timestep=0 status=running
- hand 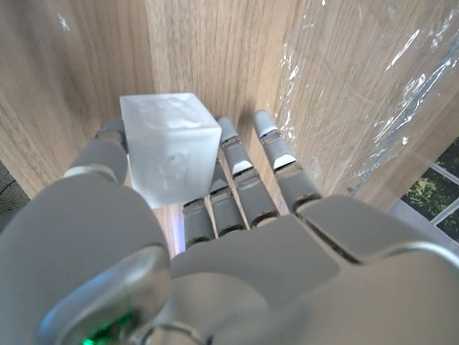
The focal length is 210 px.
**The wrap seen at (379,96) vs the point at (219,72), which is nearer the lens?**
point at (219,72)

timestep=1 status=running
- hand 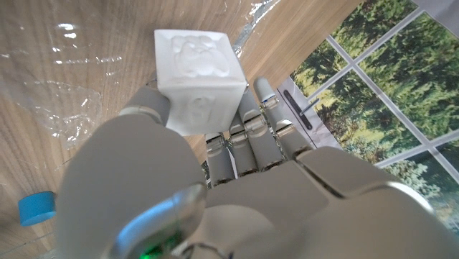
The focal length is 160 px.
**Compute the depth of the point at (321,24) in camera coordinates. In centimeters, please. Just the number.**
32.1

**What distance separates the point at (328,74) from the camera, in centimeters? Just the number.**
39.0

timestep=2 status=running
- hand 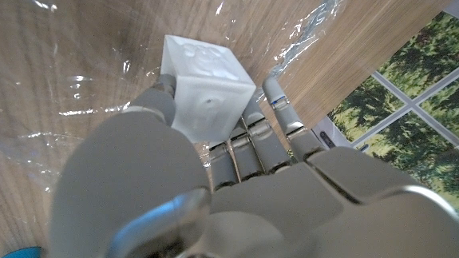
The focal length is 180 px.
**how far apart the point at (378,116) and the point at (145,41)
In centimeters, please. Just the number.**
41.8

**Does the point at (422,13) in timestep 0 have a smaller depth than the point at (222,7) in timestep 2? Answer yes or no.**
no

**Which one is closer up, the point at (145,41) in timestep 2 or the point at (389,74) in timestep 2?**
point at (145,41) in timestep 2

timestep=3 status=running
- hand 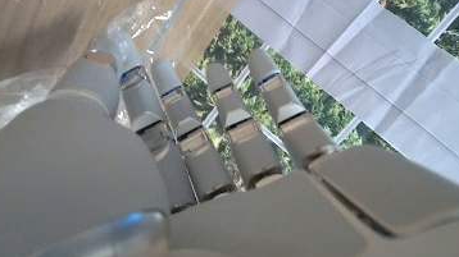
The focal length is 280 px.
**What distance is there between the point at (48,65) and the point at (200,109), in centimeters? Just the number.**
41.1

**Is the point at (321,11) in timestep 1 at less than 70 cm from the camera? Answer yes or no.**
yes

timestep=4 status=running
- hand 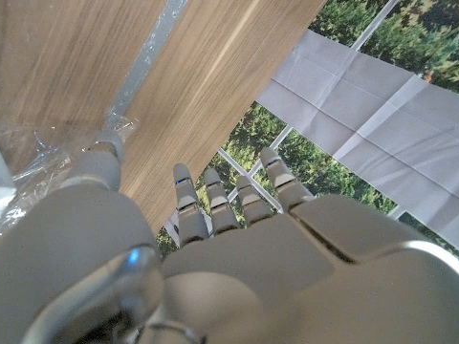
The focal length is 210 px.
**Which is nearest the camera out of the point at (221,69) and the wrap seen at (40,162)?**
wrap seen at (40,162)

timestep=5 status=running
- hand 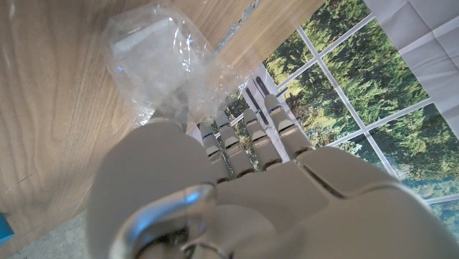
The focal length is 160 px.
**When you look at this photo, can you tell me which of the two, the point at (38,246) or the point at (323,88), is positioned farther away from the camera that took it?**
point at (38,246)

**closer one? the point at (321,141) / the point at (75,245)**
point at (321,141)

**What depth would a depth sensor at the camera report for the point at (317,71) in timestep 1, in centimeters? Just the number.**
40.5

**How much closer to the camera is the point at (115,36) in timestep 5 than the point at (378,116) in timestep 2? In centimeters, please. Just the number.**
23.2

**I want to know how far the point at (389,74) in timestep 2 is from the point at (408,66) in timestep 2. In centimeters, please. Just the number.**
2.7

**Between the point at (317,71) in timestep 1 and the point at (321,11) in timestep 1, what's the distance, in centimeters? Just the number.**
14.3

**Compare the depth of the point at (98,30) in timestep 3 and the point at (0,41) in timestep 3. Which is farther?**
point at (98,30) in timestep 3

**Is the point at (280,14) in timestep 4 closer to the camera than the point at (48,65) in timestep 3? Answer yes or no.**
no

